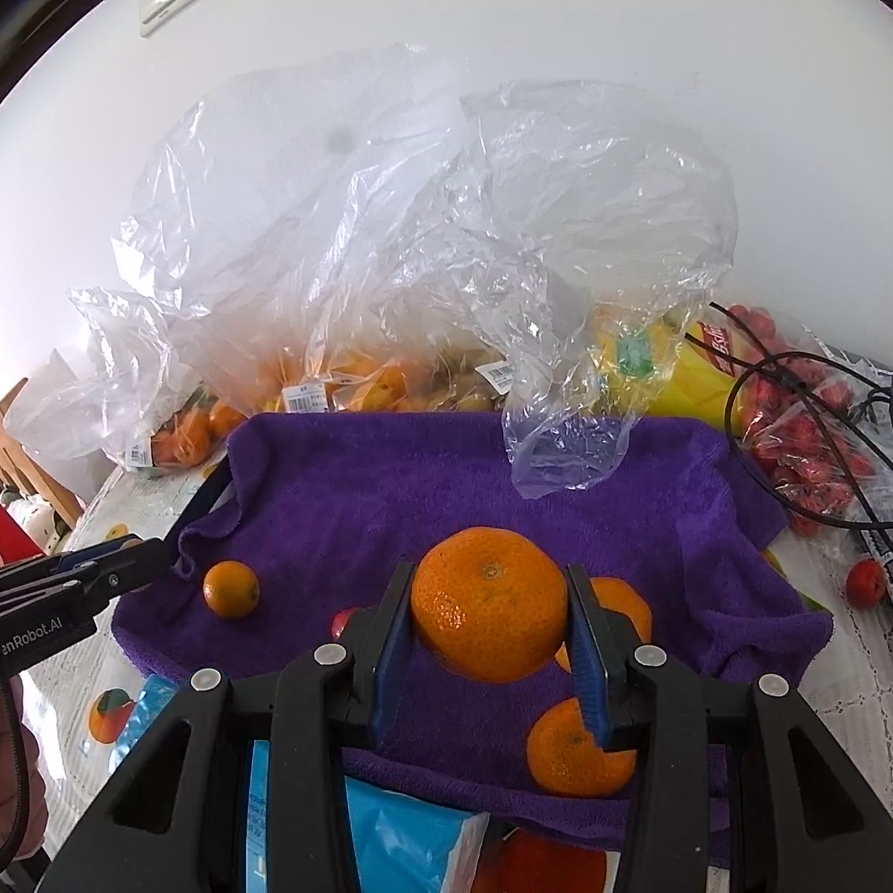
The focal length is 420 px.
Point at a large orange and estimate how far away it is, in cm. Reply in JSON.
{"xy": [488, 600], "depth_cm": 9.3}
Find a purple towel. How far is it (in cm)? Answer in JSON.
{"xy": [343, 497], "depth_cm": 26.9}
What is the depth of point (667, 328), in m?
0.19
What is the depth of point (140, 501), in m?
0.30
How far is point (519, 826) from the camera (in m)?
0.12
